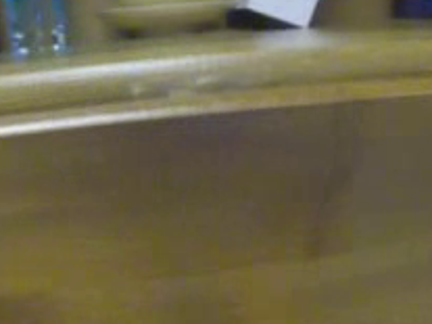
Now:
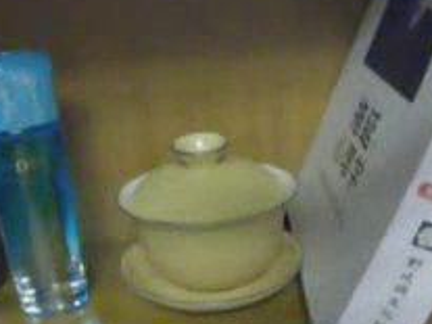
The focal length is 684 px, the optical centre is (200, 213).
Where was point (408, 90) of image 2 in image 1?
out of view
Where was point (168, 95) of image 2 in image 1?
out of view
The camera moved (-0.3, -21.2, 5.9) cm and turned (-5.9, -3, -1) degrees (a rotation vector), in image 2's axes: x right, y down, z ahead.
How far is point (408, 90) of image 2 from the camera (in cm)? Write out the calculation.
Same point in image 1: out of view, so can't triangulate
Estimated depth ~ 25.5 cm
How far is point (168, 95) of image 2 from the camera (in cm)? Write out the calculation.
Same point in image 1: out of view, so can't triangulate
Estimated depth ~ 37.3 cm
